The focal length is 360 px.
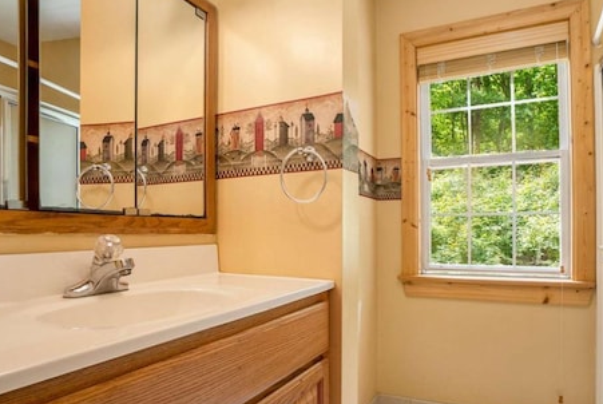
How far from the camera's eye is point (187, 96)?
1390mm

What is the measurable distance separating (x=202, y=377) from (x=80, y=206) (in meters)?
0.67

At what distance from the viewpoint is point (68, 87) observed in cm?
110

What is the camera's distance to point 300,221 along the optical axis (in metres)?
1.23

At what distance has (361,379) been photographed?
6.20 feet

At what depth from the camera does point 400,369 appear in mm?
2008

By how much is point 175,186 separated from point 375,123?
129 centimetres

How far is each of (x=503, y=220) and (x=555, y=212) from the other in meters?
0.26

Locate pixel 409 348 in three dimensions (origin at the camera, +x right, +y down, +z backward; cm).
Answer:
(65, 88, -199)

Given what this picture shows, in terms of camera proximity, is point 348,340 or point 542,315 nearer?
point 348,340

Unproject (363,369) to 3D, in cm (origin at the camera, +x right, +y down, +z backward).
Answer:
(35, 95, -190)

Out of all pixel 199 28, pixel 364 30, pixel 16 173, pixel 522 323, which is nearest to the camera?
pixel 16 173

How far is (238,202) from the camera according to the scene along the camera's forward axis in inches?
54.4

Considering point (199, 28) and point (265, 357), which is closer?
point (265, 357)

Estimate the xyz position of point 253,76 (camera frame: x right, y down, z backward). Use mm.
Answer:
(-161, -448, -1383)

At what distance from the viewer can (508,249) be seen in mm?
1844

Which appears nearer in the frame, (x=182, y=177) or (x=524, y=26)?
(x=182, y=177)

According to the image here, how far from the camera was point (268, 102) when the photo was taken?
4.38 ft

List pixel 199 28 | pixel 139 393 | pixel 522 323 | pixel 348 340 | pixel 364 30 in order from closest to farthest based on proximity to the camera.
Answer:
pixel 139 393 → pixel 348 340 → pixel 199 28 → pixel 522 323 → pixel 364 30

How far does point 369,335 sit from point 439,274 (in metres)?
0.54

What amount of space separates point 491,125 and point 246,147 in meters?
1.43

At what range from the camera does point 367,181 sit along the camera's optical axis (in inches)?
79.5

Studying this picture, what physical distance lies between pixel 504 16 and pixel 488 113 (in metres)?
0.49
